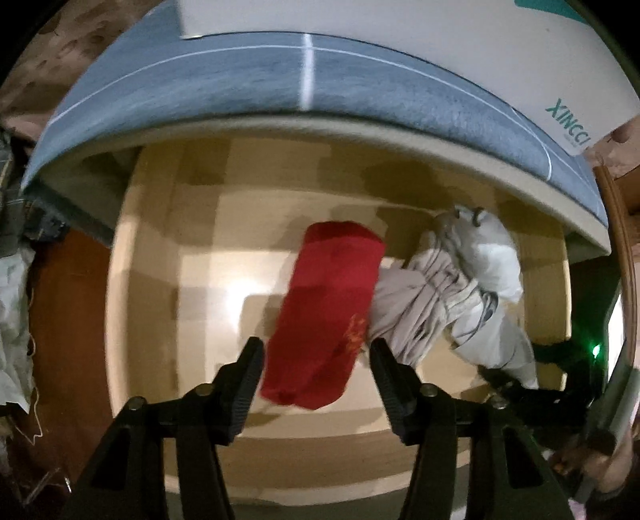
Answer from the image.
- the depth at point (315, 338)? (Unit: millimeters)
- 143 mm
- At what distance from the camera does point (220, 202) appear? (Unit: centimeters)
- 19.1 cm
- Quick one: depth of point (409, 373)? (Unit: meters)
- 0.084 m
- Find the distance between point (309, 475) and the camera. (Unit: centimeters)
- 11.6 cm
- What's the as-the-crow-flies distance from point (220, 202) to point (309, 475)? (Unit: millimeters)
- 216 mm
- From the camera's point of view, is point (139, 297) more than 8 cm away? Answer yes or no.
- yes
